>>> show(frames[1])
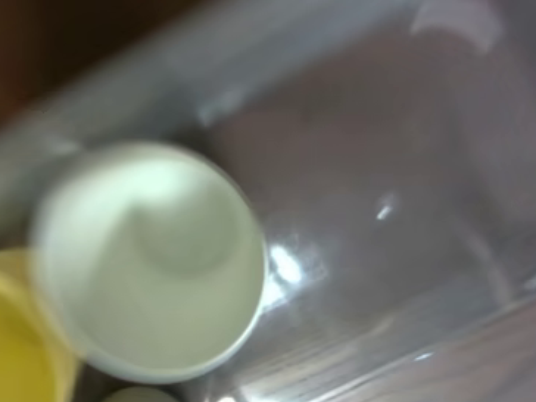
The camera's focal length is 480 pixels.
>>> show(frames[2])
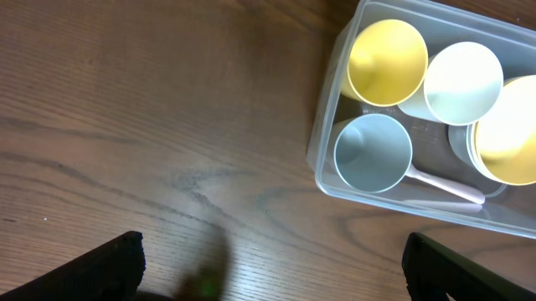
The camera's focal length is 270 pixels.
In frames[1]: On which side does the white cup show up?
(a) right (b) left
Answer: (b)
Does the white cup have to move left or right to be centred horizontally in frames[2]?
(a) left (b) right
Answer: (a)
